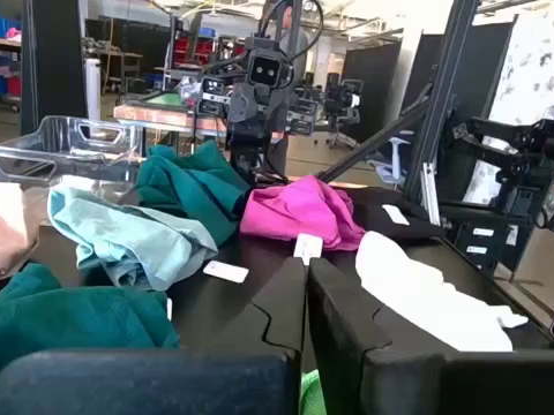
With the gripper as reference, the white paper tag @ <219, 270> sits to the left.
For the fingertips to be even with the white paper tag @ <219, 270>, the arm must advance thirty-one centimetres.
